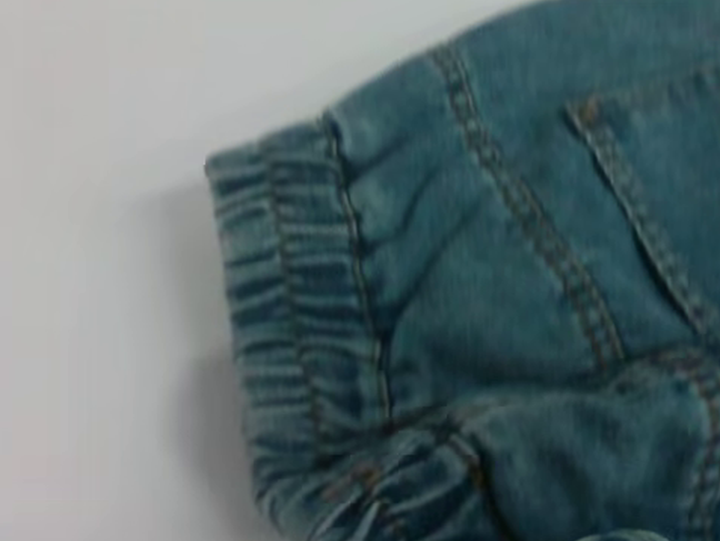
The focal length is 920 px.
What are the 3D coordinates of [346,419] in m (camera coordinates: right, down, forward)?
(-0.004, 0.042, 0.262)

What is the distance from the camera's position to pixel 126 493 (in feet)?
0.858

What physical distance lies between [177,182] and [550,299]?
0.130 meters

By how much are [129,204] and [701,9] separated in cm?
21.5

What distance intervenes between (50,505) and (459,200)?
15.0cm

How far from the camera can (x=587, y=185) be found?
11.66 inches

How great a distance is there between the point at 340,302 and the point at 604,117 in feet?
0.369

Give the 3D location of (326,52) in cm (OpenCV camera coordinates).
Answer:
(-1.2, -8.0, 33.6)

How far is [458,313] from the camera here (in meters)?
0.273

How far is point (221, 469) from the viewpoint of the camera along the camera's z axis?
10.43 inches

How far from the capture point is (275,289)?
27.9cm

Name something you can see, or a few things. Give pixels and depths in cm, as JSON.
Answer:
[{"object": "gathered waistband", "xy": [295, 312], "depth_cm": 27.6}]

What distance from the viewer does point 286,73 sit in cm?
33.2

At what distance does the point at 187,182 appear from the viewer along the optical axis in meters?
0.311

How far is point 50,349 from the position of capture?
0.282m
